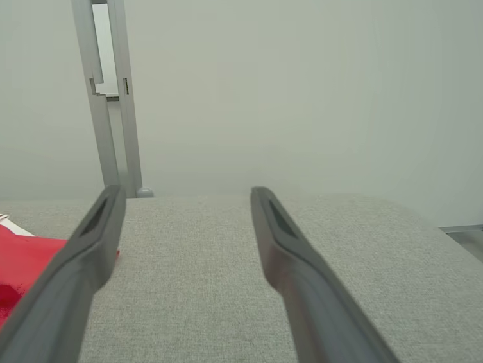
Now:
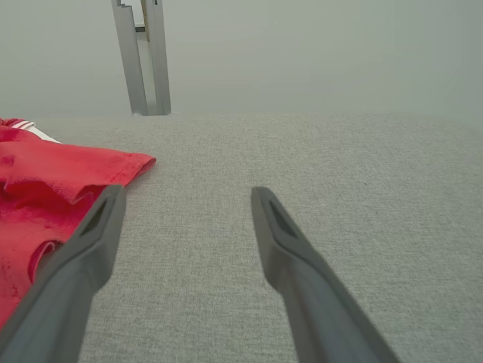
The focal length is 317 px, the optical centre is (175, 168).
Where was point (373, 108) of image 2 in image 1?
[327, 182]
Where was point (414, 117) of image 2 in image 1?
[354, 200]
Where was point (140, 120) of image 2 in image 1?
hidden
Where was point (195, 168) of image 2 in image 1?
[156, 258]
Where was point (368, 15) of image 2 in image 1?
[313, 104]
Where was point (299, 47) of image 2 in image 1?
[256, 131]
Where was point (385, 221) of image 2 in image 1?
hidden
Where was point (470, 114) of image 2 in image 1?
[414, 186]
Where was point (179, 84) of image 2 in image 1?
[149, 162]
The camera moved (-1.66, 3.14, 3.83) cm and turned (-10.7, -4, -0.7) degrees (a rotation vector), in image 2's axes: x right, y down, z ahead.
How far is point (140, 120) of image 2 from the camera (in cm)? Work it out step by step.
In image 1: hidden, so can't triangulate
Depth by eye ≈ 42.0 cm
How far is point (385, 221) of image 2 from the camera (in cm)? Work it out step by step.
In image 1: hidden, so can't triangulate
Depth by eye ≈ 23.5 cm
